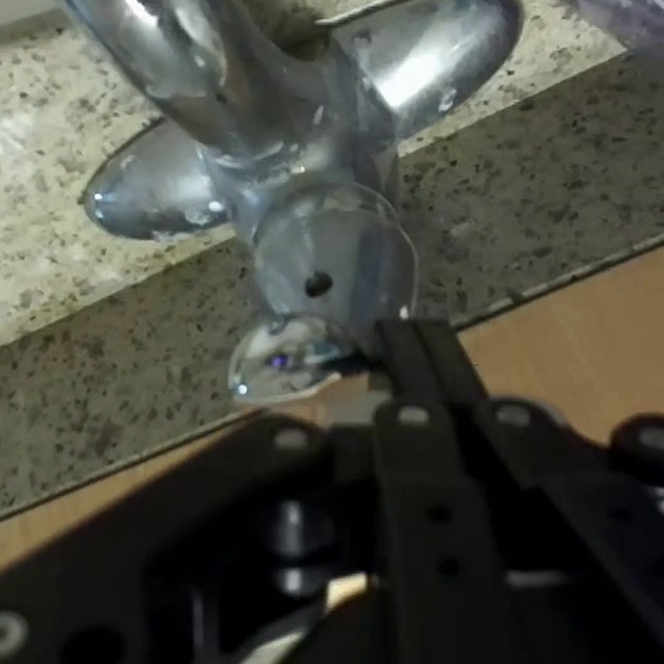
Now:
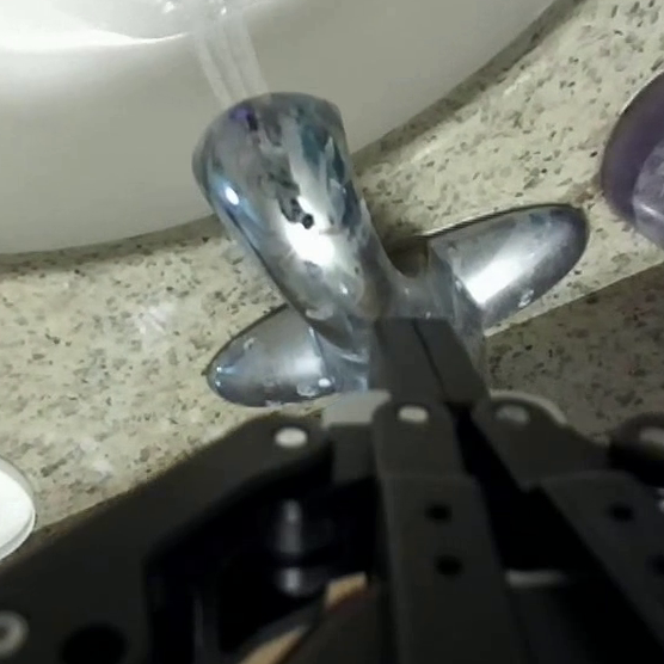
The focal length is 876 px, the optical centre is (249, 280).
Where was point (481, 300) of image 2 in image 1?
[395, 103]
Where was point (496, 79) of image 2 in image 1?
out of view
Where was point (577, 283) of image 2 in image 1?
[510, 86]
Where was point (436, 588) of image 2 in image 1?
on the gripper
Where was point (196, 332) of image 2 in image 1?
[64, 151]
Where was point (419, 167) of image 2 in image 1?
out of view
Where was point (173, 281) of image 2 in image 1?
[26, 85]
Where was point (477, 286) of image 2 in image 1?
[389, 86]
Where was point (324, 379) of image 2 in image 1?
[214, 202]
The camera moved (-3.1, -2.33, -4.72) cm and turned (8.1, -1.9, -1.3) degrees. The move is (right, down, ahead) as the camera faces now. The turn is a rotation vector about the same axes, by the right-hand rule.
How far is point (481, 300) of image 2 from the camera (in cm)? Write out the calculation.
Same point in image 1: (395, 103)
Lens distortion: small
Without the rotation = (395, 103) rotated by (-8.1, 1.9, 1.3) degrees = (425, 232)
Shift in y = 232 - 300 = -68 px
Pixels from centre = 232 - 280 = -48 px
Depth = (focal length * move down - pixels from centre * move ahead) / shift = (876 * (-2.33) - (-48) * (-4.72)) / (-68) = (-2041.08 - 226.56) / (-68) = -2267.64 / (-68) = 33.3 cm
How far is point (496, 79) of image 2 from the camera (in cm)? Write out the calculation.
Same point in image 1: out of view, so can't triangulate
Depth ~ 29.7 cm
